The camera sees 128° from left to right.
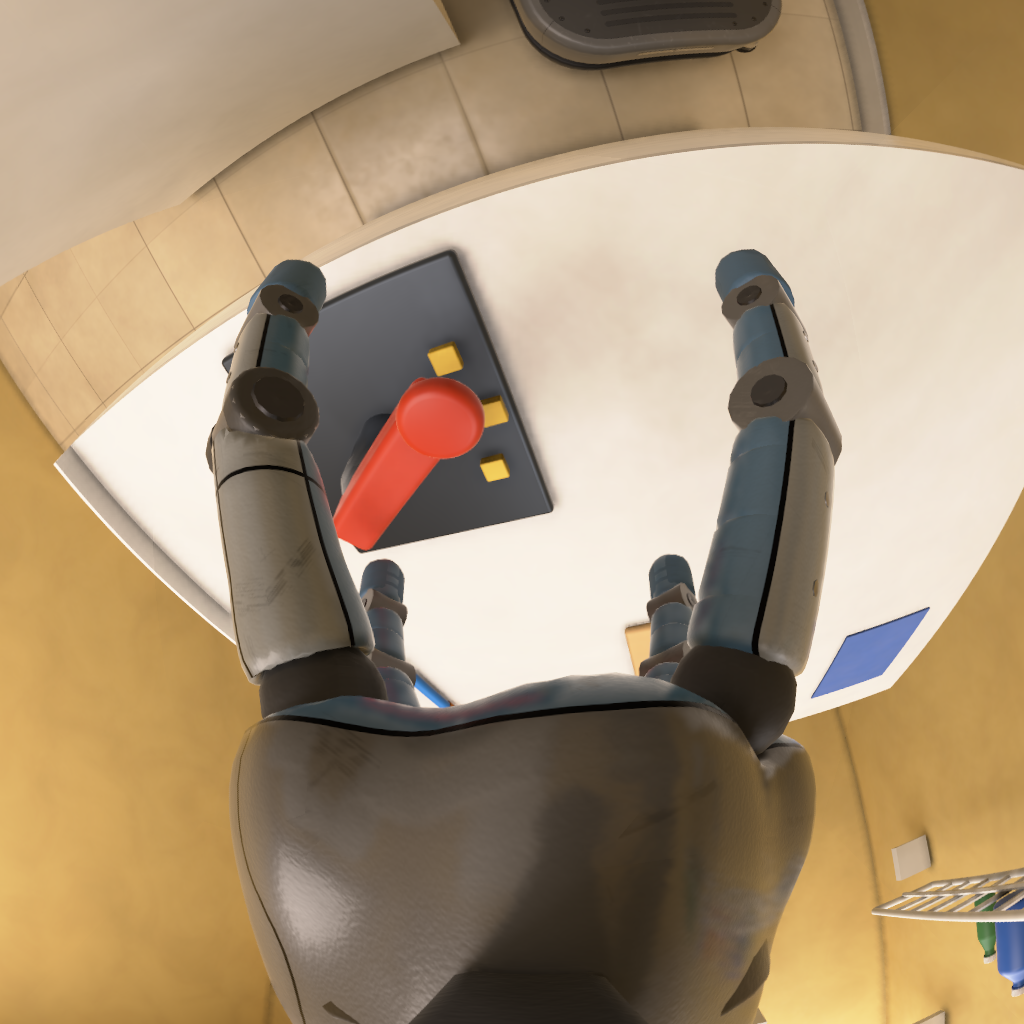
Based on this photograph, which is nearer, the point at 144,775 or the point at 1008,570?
the point at 1008,570

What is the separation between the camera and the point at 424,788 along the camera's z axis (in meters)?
0.03

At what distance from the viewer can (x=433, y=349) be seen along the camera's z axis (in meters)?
0.18

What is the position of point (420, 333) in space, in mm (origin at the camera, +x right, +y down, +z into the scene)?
(-39, -76, 182)

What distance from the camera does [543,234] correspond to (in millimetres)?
158

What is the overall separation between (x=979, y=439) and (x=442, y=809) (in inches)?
15.47

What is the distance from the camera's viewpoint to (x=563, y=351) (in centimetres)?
19.5

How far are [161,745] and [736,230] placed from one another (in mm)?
2443

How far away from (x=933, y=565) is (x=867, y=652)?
0.521 feet

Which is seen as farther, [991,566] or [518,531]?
[991,566]

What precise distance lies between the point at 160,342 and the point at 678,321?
1.47 metres

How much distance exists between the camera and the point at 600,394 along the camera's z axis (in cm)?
21.0

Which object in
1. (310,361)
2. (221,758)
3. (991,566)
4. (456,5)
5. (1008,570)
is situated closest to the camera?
(310,361)

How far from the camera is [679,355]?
7.60 inches

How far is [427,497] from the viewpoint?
0.25 metres

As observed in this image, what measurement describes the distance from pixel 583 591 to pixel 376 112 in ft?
3.36

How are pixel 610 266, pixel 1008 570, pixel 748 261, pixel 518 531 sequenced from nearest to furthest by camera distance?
pixel 748 261
pixel 610 266
pixel 518 531
pixel 1008 570

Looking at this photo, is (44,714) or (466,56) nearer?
(466,56)

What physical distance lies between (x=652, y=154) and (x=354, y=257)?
133 millimetres

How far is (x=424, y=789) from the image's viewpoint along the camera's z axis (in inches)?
1.22

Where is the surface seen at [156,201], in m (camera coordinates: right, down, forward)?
(-0.739, -0.645, 0.587)

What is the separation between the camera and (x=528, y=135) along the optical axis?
2.379ft

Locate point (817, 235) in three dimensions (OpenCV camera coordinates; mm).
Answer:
(134, -121, 143)
